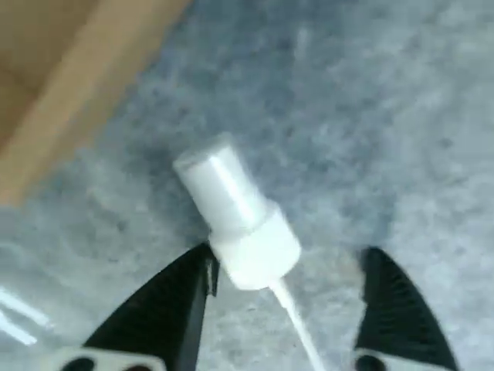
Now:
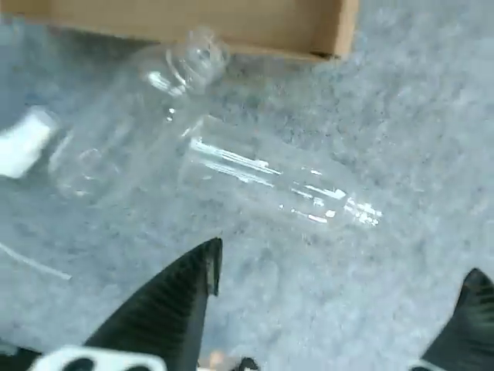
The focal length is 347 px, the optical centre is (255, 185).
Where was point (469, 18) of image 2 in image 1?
[451, 196]
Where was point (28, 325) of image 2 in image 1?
out of view
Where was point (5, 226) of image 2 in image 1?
out of view
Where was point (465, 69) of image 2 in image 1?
[413, 261]
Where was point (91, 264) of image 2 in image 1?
out of view
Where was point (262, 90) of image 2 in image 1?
[87, 170]
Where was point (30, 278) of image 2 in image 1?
out of view
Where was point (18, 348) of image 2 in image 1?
out of view
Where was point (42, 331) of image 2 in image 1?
out of view
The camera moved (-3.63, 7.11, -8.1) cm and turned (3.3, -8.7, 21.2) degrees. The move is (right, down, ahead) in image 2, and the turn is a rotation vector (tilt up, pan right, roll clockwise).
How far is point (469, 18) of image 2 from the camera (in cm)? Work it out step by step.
In image 1: (451, 196)
Lens distortion: small
Without the rotation = (451, 196) rotated by (-3.3, 8.7, -21.2) degrees = (519, 128)
Shift in y = 128 - 18 = 110 px
Pixels from centre = 128 - 185 = -57 px
Depth = (focal length * move down - pixels from centre * move ahead) / shift = (347 * 7.11 - (-57) * (-8.1)) / 110 = (2467.17 - 461.7) / 110 = 2005.47 / 110 = 18.2 cm
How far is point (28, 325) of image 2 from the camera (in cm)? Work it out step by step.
In image 1: out of view, so can't triangulate
Estimated depth ≈ 26.1 cm
